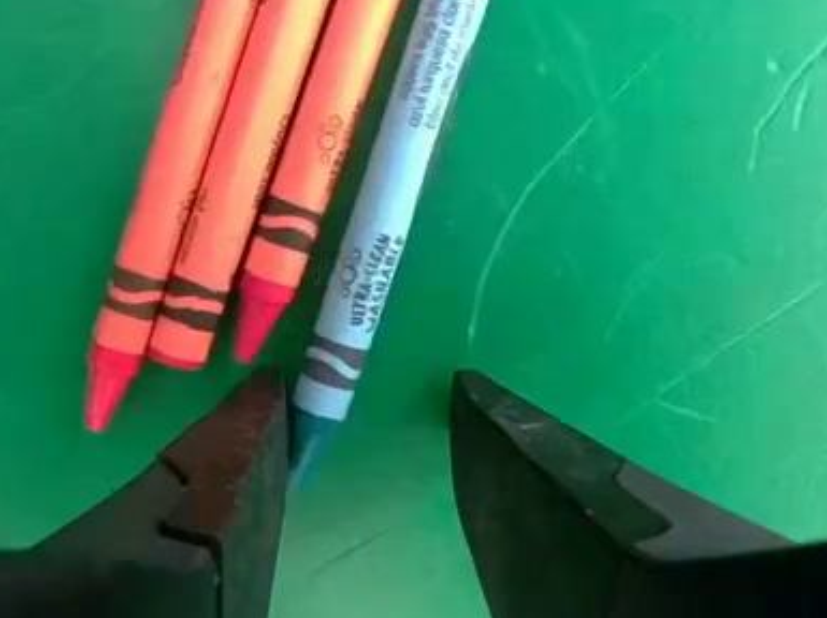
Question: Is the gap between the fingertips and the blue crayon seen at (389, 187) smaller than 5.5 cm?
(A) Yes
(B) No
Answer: (A) Yes

